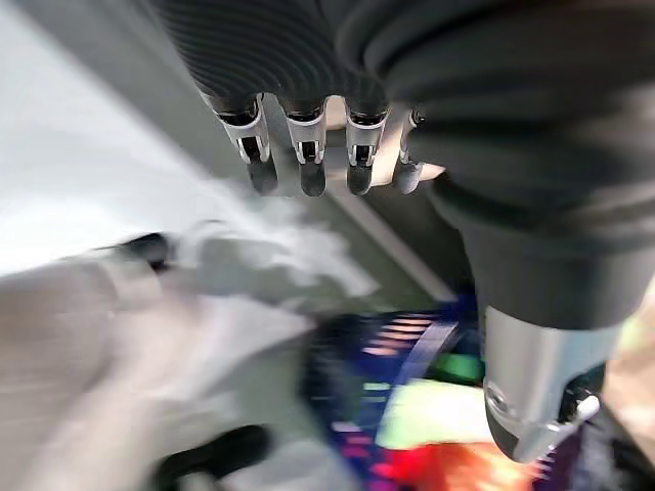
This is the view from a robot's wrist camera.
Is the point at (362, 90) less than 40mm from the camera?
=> no
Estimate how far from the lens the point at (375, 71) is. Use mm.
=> That's 59mm.
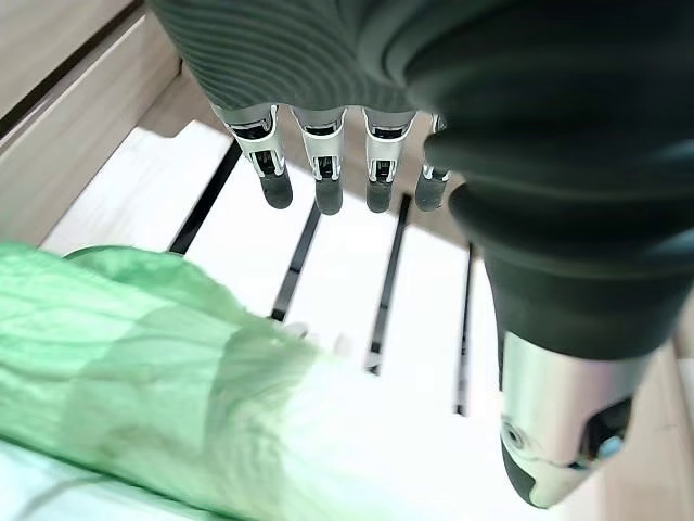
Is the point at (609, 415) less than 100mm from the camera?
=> yes
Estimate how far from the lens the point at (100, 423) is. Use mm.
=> That's 162mm.
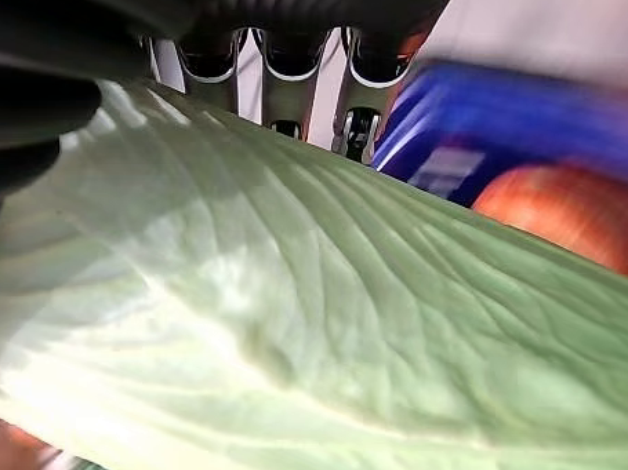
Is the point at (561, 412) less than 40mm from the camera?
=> no
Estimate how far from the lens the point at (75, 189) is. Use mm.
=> That's 74mm.
